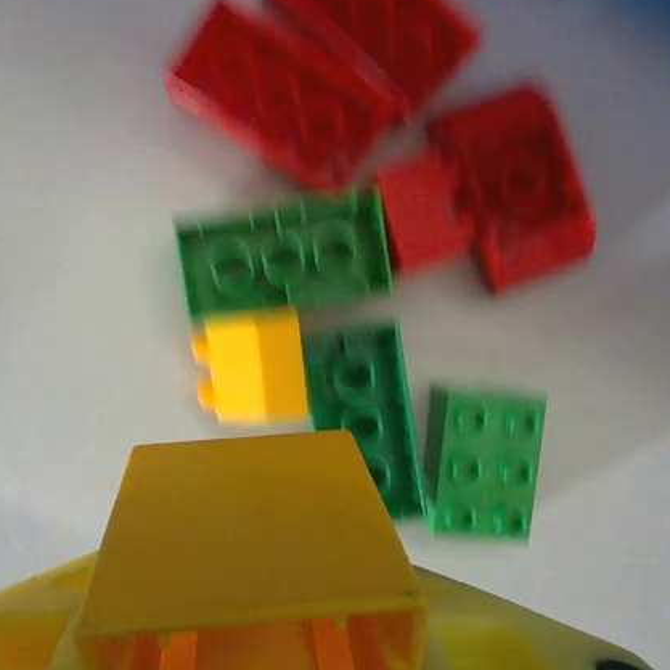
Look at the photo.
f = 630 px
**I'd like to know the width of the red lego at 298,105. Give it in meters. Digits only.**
0.035

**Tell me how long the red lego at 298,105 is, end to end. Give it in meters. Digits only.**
0.061

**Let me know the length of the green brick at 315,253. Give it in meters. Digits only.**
0.062

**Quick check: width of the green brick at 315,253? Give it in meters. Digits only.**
0.031

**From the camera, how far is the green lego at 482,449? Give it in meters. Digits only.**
0.198

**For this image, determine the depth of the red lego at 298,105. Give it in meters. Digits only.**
0.190

